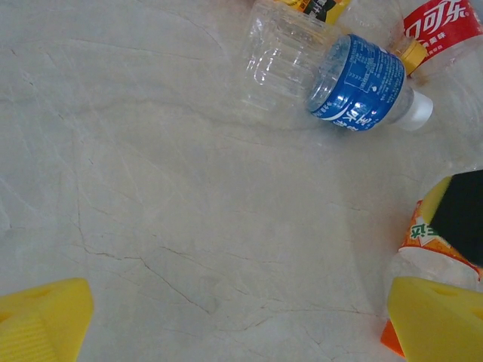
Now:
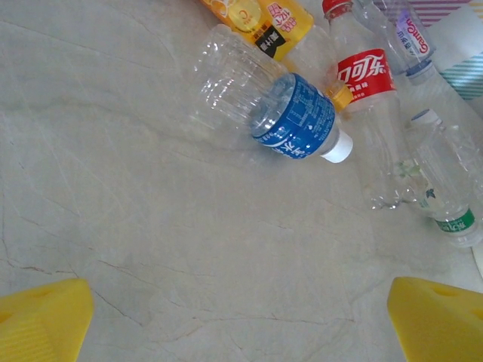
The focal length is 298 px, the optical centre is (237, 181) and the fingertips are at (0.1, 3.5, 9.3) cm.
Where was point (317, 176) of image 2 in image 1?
[392, 151]
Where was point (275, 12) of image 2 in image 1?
out of view
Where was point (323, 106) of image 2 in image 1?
[388, 63]
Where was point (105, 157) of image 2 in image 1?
[162, 148]
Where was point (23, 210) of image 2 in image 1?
[94, 201]
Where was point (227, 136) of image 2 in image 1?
[283, 117]
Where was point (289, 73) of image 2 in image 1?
[343, 34]
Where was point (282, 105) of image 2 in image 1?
[338, 68]
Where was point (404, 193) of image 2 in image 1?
out of view
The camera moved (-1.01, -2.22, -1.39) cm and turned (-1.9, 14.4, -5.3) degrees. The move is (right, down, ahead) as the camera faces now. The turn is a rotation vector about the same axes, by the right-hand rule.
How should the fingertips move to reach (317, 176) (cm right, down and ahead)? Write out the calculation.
Match in image 1: (392, 151)
Lens distortion: small
Without the rotation = (392, 151) rotated by (1.9, -14.4, 5.3) degrees = (309, 154)
Shift in y = 154 - 176 = -22 px
Pixels from centre = 154 - 181 = -27 px
Depth = (focal length · move down - pixels from centre · move ahead) / shift = (298 · (-2.22) - (-27) · (-1.39)) / (-22) = (-661.56 - 37.53) / (-22) = -699.09 / (-22) = 31.8 cm
Right of the camera = (x - centre x) · depth / focal length = (317 - 237) · 31.8 / 298 = 8.5 cm
Down from the camera = (y - centre y) · depth / focal length = (176 - 181) · 31.8 / 298 = -0.5 cm
From the fingertips = (right, down, depth) - fingertips = (8.5, -0.5, 31.8) - (0.1, 3.5, 9.3) = (8.4, -4.0, 22.5) cm
Would the fingertips close on that exact spot? no
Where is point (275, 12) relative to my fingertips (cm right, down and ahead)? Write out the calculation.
Match in image 1: out of view, so can't triangulate
Depth ≈ 24.3 cm
Right of the camera ≈ 3.1 cm
Down from the camera ≈ -14.0 cm
From the fingertips = (right, down, depth) - fingertips = (3.1, -14.0, 24.3) - (0.1, 3.5, 9.3) = (3.0, -17.5, 15.0) cm
Would the fingertips close on that exact spot? no
